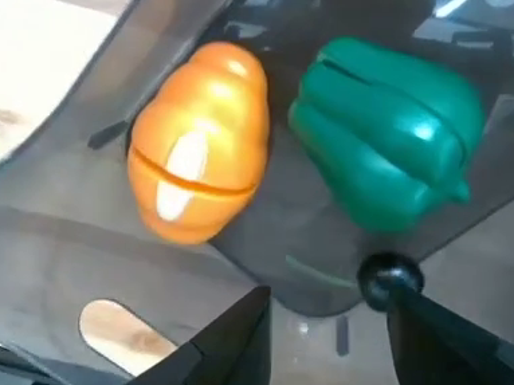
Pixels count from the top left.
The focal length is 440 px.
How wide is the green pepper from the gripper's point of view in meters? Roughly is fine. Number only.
0.05
